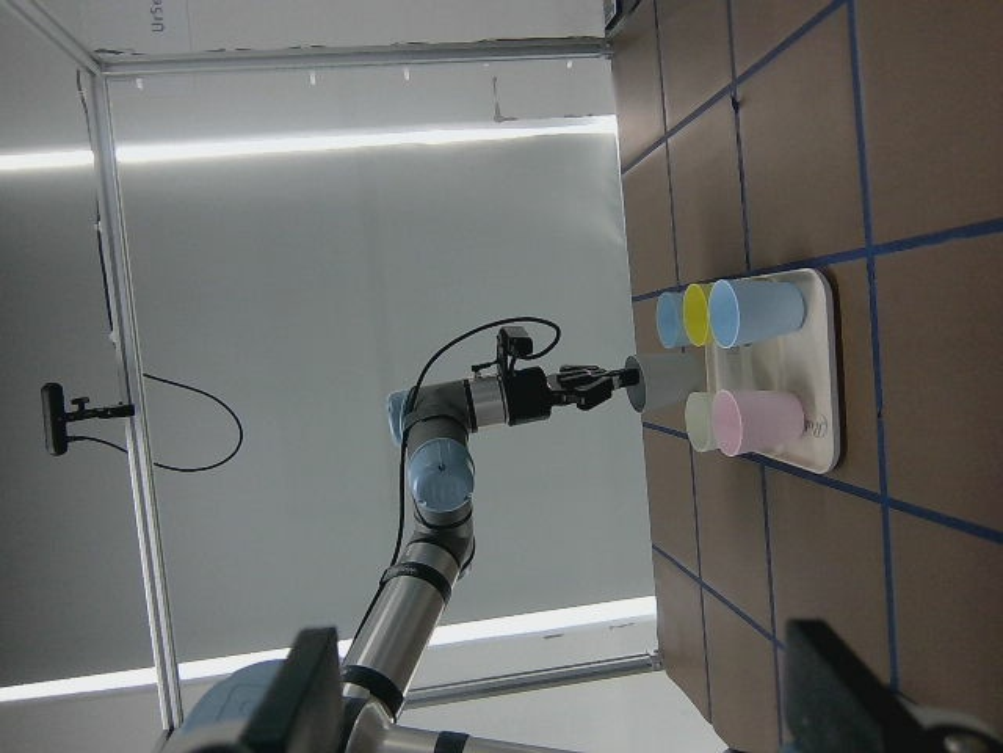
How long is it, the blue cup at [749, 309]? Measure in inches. 3.9in.
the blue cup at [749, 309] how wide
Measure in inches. 2.7in.
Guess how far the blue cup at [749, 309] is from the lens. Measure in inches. 31.0in.
